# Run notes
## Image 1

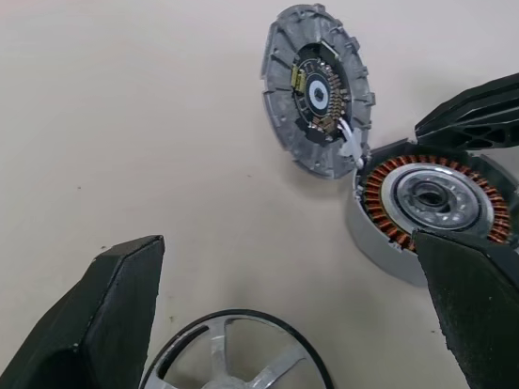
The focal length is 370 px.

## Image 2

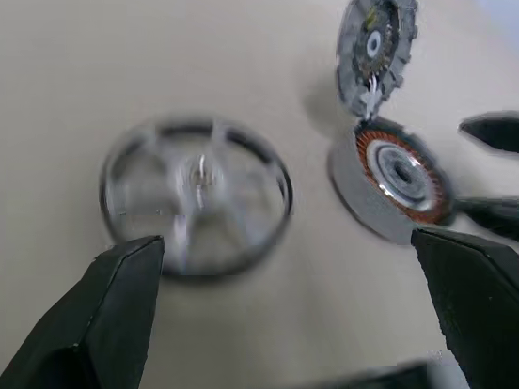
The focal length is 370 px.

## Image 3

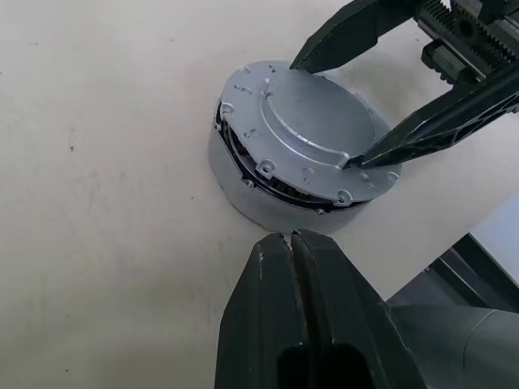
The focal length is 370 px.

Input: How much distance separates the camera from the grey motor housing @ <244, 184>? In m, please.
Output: 0.166 m
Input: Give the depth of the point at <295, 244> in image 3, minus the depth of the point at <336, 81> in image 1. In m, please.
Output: -0.120 m
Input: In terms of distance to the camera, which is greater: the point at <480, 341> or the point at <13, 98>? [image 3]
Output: the point at <480, 341>
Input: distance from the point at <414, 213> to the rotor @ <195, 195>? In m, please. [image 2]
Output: 0.156 m
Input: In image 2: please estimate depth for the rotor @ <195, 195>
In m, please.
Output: 0.152 m
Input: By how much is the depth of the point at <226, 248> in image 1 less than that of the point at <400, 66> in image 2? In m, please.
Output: 0.068 m
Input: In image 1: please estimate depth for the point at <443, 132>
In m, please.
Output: 0.197 m
